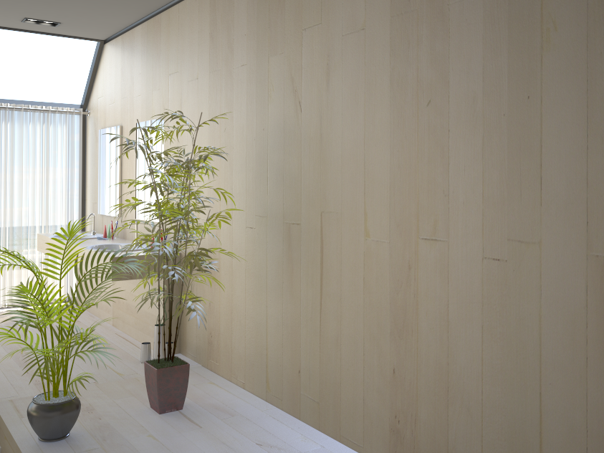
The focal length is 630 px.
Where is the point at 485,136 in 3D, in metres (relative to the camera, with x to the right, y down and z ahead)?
(0.72, -0.35, 2.47)

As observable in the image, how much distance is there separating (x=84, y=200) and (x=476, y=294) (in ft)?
18.0

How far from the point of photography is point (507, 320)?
2.43 m

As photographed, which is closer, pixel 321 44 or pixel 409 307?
pixel 409 307

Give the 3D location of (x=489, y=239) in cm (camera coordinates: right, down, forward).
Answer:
(73, 5, 248)

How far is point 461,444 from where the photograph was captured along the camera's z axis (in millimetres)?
2655

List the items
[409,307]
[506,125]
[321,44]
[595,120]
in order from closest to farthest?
[595,120]
[506,125]
[409,307]
[321,44]

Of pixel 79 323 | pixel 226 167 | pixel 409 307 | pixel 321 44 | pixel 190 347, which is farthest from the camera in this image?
pixel 79 323

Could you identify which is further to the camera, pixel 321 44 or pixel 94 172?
pixel 94 172

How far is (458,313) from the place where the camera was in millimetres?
2633

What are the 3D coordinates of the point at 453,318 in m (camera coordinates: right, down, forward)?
(0.63, 0.38, 2.66)

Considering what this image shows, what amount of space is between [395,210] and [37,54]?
1528cm

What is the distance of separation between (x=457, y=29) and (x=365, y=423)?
1897mm

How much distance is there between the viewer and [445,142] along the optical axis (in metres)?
2.64

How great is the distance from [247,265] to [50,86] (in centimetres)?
1383

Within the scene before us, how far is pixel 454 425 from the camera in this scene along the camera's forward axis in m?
2.68

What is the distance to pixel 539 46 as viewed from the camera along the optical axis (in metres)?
2.25

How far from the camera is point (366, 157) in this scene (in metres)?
3.07

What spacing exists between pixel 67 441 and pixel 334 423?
136 cm

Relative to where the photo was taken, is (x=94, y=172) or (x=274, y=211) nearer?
(x=274, y=211)

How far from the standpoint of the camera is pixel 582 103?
2119 millimetres

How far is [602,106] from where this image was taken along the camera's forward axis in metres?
2.06

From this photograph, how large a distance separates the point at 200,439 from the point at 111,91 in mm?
4015
